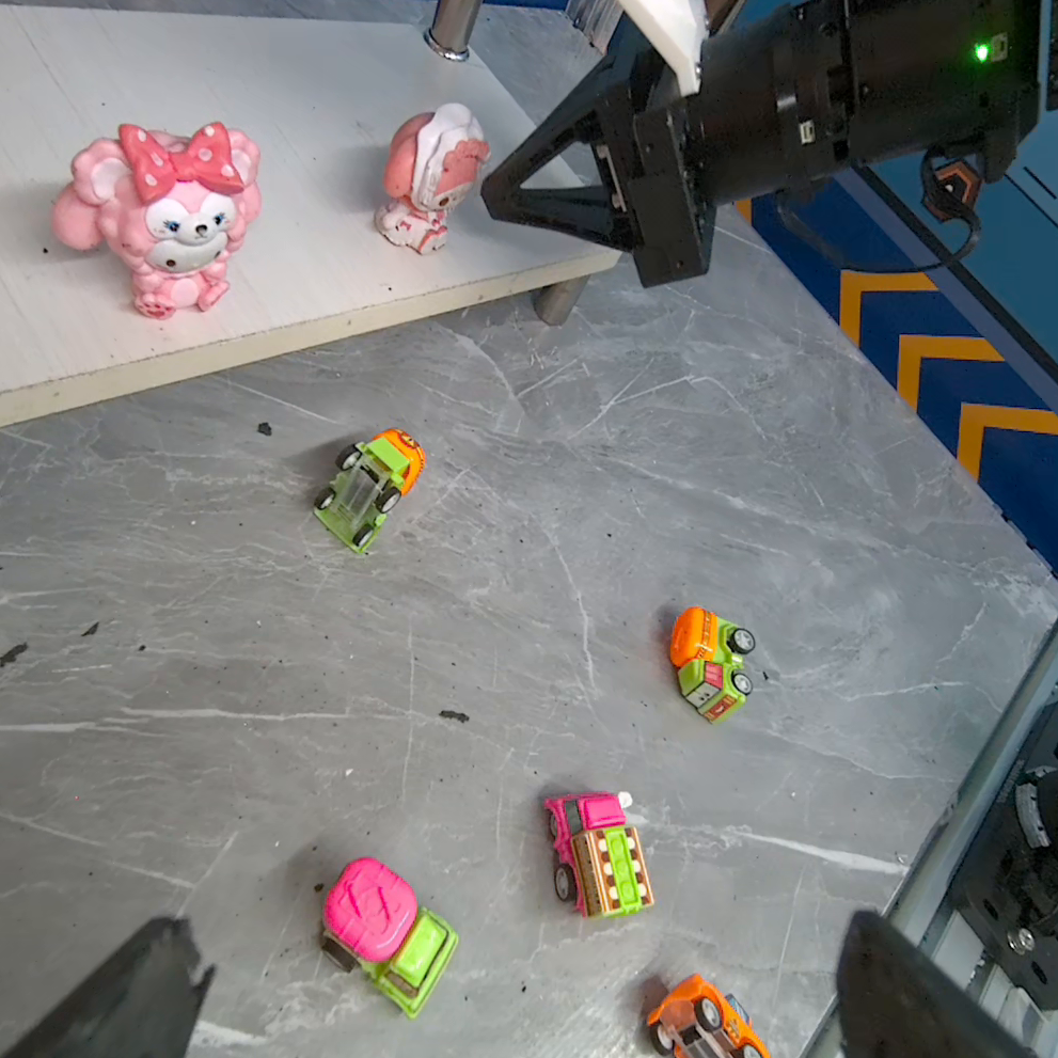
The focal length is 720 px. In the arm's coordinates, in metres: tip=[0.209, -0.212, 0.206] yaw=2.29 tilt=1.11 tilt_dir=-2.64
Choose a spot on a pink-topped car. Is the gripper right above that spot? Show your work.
Pink-topped car: at (389, 934)
Going straight down, the gripper lands at: (278, 1032)
Gap right in the picture ≈ 0.027 m
Gap up in the picture ≈ 0.024 m
Picture right, in the arm's axes = (cos(yaw), sin(yaw)) = (cos(2.29), sin(2.29)) = (-0.659, 0.752)
Picture up, in the arm's axes = (-sin(yaw), cos(yaw)) = (-0.752, -0.659)
Move = gap right × picture right + gap up × picture up = 0.027 × (-0.659, 0.752) + 0.024 × (-0.752, -0.659) = (-0.036, 0.004) m
Target = tip + move = (0.209, -0.212) + (-0.036, 0.004) = (0.173, -0.208) m
Length of the move = √((-0.036)² + 0.004²) = 0.036 m
Lined up (within 0.02 m)? 0.036 ≥ 0.02, so no
